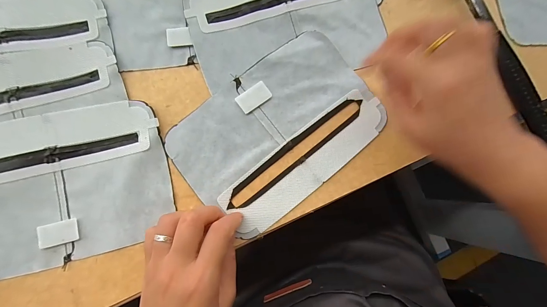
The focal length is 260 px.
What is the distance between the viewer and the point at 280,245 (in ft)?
1.452

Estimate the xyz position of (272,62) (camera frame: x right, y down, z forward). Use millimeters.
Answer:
(-1, -91, 257)

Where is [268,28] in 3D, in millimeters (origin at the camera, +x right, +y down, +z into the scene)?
(-5, -128, 264)

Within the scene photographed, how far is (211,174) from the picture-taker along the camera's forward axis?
0.794ft

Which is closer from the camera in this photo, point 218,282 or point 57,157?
point 218,282

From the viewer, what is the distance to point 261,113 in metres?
0.252

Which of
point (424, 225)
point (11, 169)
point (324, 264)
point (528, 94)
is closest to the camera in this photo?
point (11, 169)

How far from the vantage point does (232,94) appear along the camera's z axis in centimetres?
25.2

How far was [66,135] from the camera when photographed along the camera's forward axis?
9.19 inches

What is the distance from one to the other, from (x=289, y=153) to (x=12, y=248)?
25.3cm

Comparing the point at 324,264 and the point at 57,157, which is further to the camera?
the point at 324,264

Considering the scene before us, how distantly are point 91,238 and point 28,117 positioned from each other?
0.400ft

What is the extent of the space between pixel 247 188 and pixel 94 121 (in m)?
0.153

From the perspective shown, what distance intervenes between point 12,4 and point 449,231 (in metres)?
1.062

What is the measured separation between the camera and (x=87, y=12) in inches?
9.76

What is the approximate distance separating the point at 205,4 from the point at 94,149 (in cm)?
17.5

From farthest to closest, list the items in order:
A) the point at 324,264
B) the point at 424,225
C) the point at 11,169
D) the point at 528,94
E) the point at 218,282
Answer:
1. the point at 424,225
2. the point at 324,264
3. the point at 528,94
4. the point at 11,169
5. the point at 218,282

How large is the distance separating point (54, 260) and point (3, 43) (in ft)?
0.661

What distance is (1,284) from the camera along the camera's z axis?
0.704ft

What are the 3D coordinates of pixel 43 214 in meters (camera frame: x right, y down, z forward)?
(-0.199, 0.053, 0.223)

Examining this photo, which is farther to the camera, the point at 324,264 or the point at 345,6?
the point at 324,264

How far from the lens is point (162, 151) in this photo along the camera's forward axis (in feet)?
0.788

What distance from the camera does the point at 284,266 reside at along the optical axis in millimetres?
434
